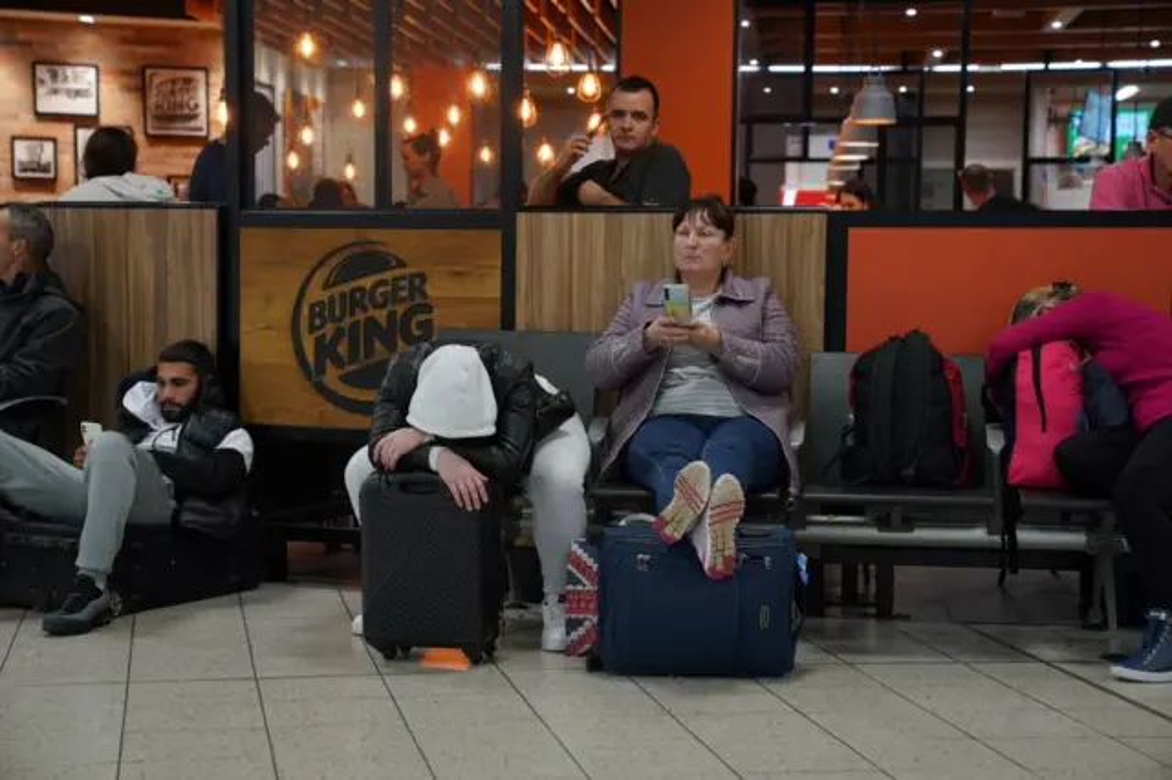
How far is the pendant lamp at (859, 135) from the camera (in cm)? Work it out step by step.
Opposite edges: (835, 142), (877, 142)
Actual size ~ 32.8 cm
Size in the image = 877 - 835 = 42 px
Focal length ~ 1680 px
Distance = focal length * actual size / size in the image = 1680 * 32.8 / 42 = 1312.0 cm
